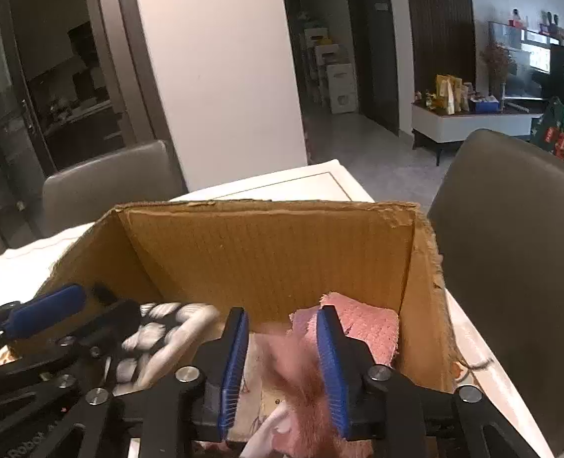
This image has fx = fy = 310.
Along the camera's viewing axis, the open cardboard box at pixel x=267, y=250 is 0.7 feet out.
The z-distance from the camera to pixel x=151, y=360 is 0.5 feet.
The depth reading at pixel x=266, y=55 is 3.7 feet.
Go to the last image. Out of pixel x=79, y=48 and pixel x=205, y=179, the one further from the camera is pixel x=79, y=48.
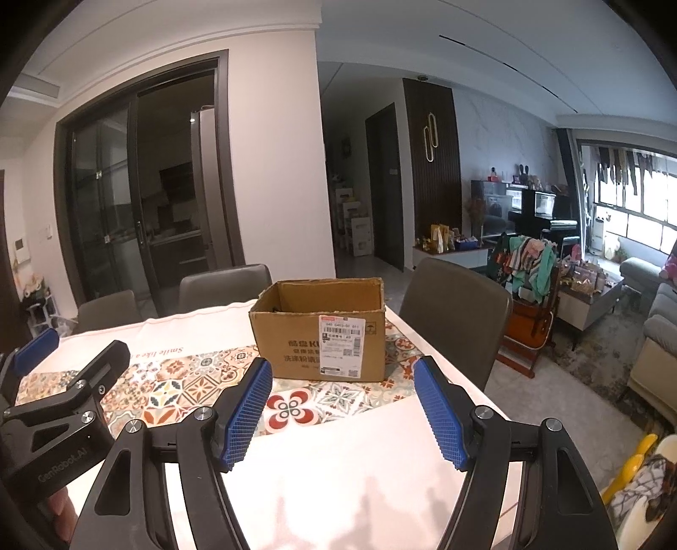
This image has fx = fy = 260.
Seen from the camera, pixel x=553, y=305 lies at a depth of 3.7 feet.
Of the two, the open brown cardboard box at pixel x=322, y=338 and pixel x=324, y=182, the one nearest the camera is the open brown cardboard box at pixel x=322, y=338.
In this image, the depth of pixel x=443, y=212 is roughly 8.8 feet.
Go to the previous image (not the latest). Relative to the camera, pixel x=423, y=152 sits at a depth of 7.4 feet.
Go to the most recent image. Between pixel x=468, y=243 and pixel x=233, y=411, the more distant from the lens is pixel x=468, y=243.
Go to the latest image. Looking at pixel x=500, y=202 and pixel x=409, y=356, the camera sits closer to pixel x=409, y=356.
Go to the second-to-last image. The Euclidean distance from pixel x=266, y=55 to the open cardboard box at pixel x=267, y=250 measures 3.9 feet.
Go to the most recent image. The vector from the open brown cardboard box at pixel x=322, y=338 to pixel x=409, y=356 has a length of 0.7 feet.
